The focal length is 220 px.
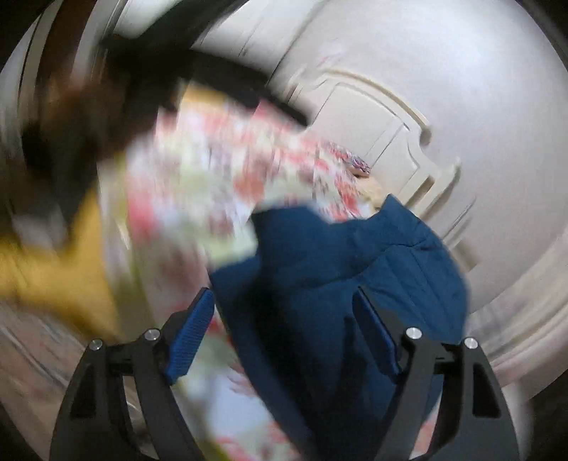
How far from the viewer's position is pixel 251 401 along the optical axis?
5.37 inches

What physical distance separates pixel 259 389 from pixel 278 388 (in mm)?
16

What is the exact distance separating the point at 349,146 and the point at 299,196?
43.01 inches

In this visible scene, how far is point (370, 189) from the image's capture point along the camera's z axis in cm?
109.4

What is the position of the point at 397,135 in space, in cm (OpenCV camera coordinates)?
(67.5, -57.9, 108.3)

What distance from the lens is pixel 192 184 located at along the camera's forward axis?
30.1 centimetres

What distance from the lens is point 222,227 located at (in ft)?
0.956

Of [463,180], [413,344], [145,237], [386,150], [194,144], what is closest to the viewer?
[413,344]

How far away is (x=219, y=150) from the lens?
37.6cm

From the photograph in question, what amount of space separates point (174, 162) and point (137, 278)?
20.7 centimetres

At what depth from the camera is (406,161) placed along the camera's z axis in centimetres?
107.0

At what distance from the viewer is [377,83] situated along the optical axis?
108.1 cm

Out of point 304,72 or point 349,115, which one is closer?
point 349,115

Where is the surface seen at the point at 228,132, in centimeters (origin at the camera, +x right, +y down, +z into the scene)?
(-12.1, -22.3, 43.9)

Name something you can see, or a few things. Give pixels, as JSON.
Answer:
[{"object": "blue cloth", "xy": [337, 270]}]

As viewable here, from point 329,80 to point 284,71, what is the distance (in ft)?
2.090

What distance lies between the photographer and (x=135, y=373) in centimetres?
4.6

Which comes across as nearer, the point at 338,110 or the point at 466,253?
the point at 466,253
